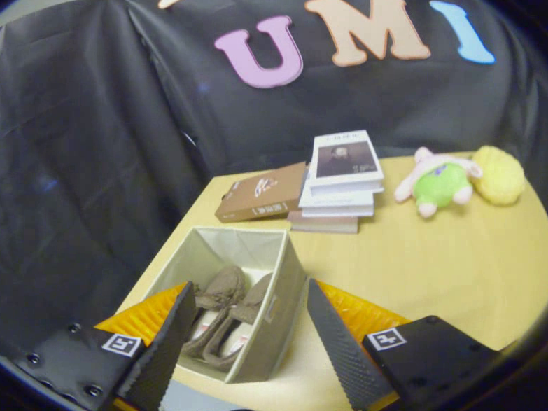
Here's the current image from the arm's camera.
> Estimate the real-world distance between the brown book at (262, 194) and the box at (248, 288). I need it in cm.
About 29.8 cm apart.
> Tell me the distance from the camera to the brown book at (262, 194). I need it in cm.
The brown book at (262, 194) sits about 62.9 cm away.
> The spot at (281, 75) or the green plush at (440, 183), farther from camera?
I'd go with the spot at (281, 75).
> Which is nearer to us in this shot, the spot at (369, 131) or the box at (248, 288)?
The box at (248, 288) is closer.
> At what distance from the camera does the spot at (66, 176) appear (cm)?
About 50.9 cm.
